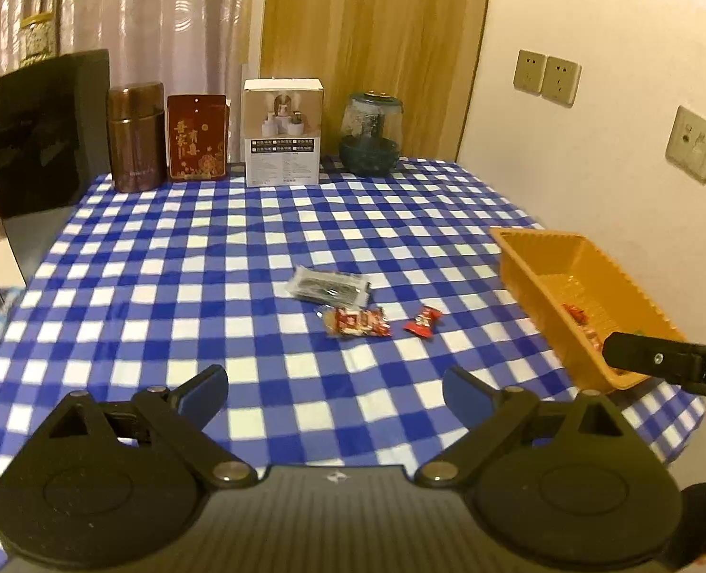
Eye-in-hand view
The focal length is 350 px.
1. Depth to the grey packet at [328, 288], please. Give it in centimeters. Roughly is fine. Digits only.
38
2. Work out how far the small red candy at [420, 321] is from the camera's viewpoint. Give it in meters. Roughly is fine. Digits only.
0.36
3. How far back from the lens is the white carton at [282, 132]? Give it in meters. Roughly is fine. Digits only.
0.56
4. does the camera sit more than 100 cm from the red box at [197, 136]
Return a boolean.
False
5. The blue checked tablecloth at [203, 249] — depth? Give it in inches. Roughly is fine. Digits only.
17
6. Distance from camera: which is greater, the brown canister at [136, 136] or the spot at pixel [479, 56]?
spot at pixel [479, 56]
